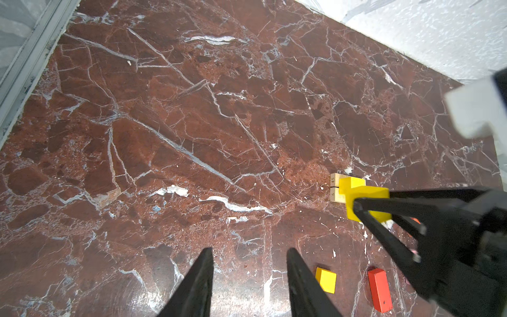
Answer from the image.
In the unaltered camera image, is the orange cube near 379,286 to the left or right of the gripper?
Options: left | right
right
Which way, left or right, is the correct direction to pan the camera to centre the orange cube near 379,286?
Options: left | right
right
